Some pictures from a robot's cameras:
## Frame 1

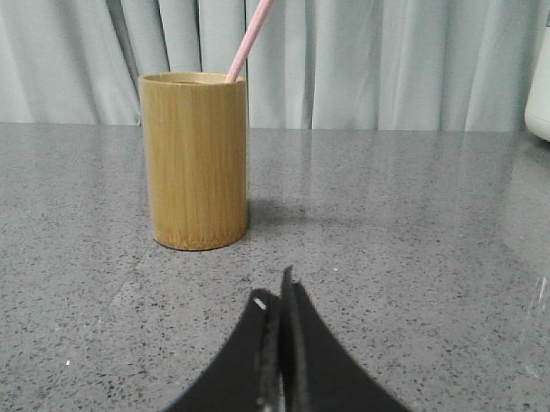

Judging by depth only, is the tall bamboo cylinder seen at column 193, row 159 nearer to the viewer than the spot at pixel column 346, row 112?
yes
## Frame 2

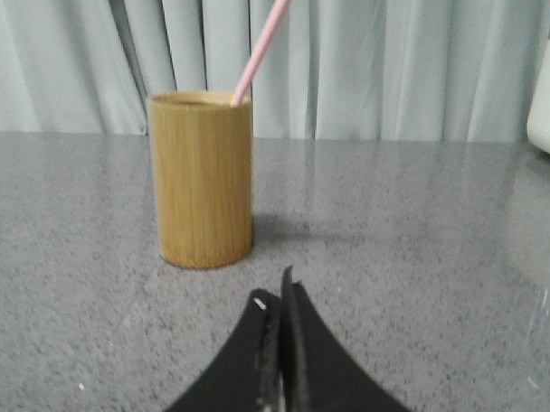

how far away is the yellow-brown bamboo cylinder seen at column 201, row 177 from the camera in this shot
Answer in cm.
The yellow-brown bamboo cylinder seen at column 201, row 177 sits about 33.3 cm away.
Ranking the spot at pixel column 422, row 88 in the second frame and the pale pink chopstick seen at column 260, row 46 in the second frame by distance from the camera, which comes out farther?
The spot at pixel column 422, row 88 in the second frame is the more distant one.
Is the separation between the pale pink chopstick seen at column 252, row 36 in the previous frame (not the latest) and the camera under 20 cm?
no
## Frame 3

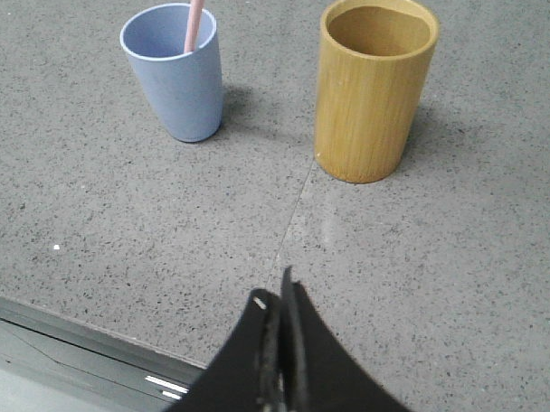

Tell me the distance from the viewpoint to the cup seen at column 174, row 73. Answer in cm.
The cup seen at column 174, row 73 sits about 34.8 cm away.
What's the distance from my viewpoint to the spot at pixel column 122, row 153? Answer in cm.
Roughly 42.9 cm.
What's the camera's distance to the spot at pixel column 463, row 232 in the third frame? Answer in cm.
Somewhere near 36.2 cm.
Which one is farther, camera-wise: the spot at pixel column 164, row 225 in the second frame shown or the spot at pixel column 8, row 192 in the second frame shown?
The spot at pixel column 8, row 192 in the second frame shown is more distant.
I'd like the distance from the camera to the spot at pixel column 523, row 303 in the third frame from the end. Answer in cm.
I'd say 29.2 cm.
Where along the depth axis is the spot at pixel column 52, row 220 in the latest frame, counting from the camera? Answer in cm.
Its depth is about 38.7 cm.
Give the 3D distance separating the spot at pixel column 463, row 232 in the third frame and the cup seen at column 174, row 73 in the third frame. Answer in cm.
It comes to 26.2 cm.
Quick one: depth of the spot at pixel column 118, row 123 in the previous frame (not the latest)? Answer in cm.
79.2 cm, roughly.
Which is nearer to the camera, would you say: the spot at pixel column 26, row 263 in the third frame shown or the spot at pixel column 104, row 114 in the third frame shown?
The spot at pixel column 26, row 263 in the third frame shown, I think.
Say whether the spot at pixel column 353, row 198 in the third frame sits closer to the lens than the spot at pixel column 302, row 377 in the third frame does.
no
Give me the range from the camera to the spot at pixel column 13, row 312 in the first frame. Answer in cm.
I'd estimate 27.9 cm.
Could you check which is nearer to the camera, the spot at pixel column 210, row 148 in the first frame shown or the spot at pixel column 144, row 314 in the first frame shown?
The spot at pixel column 144, row 314 in the first frame shown is closest.
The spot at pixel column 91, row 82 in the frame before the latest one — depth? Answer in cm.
Its depth is about 76.6 cm.
